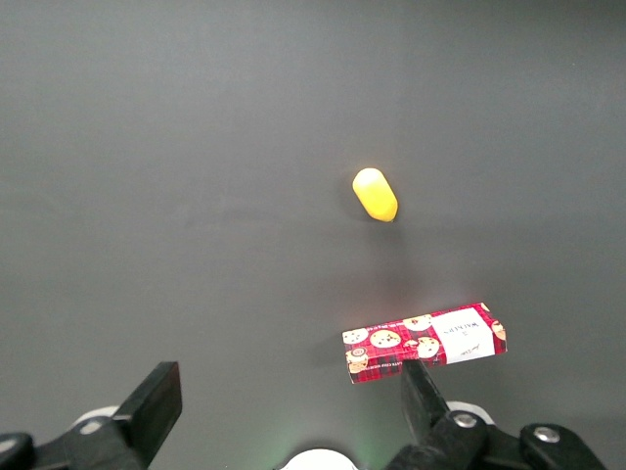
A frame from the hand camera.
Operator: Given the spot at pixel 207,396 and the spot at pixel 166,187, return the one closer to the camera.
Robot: The spot at pixel 166,187 is nearer.
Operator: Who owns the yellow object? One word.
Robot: Unknown
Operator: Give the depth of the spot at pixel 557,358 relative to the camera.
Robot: 65.0 cm or so.
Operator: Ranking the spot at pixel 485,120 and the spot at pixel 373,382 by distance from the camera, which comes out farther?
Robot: It would be the spot at pixel 373,382.
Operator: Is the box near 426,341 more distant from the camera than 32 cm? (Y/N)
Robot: Y
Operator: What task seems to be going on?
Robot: A robot gripper seems to be reaching for a red patterned box.
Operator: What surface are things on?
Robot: They are on a plain, dark grey surface.
